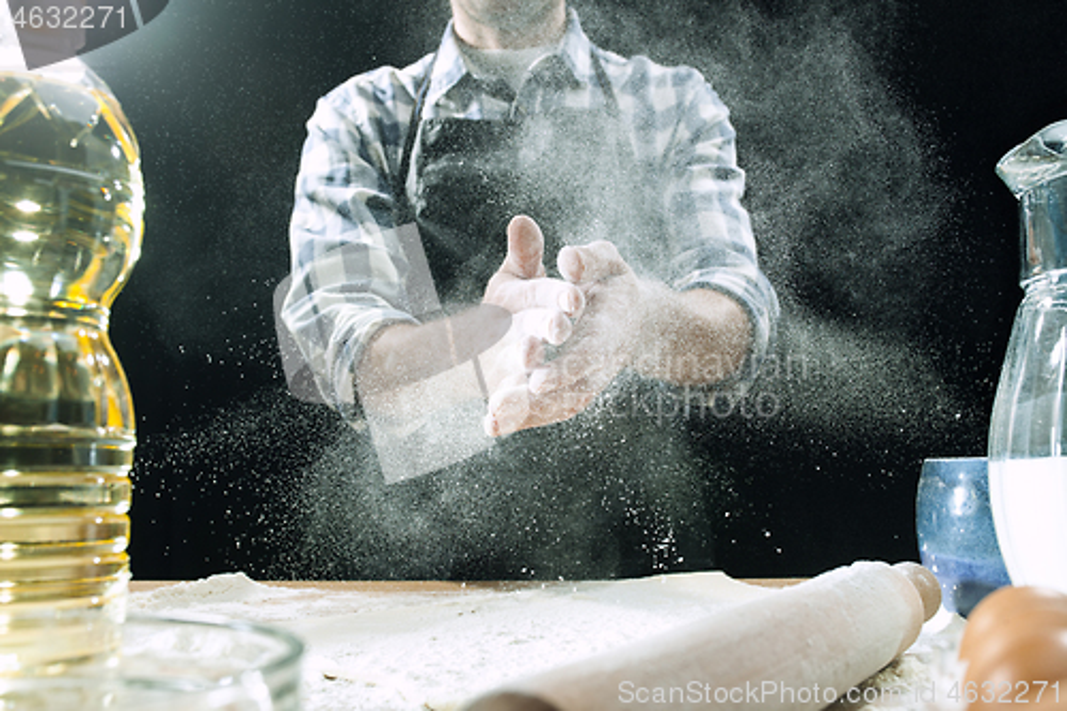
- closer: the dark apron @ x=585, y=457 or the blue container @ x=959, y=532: blue container
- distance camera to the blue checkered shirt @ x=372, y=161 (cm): 92.5
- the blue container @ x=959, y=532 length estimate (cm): 10.7
